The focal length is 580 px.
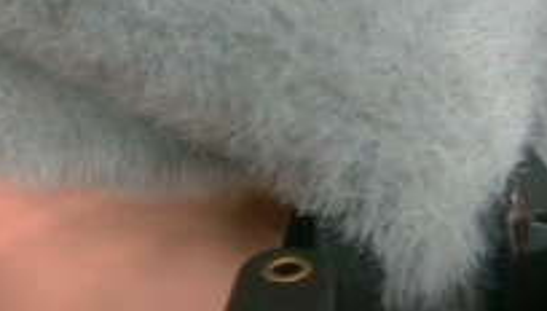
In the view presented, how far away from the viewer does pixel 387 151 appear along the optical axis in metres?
0.077

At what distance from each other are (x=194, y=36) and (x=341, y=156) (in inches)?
0.98

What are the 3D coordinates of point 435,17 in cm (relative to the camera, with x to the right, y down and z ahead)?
(2.3, -1.9, 7.9)

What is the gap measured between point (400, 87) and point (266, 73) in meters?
0.018

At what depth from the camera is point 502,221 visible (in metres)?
0.080

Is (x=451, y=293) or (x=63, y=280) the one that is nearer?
(x=451, y=293)

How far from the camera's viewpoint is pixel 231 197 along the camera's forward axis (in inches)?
5.37

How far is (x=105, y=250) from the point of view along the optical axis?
0.143 metres

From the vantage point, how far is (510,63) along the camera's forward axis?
0.080 meters

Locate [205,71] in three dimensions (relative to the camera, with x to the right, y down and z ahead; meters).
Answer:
(-0.009, -0.011, 0.080)

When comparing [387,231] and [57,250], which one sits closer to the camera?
[387,231]

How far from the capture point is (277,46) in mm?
78

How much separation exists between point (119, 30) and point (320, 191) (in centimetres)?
3.4

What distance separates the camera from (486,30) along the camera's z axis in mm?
80

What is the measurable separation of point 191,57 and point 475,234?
1.80 inches

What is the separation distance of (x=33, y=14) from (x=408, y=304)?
0.208ft

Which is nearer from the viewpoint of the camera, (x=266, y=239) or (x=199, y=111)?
(x=199, y=111)

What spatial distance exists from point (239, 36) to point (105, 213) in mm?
80

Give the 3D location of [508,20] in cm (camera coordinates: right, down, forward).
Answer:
(3.4, -2.0, 8.1)

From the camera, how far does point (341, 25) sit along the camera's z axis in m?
0.078

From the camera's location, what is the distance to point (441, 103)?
0.078 m
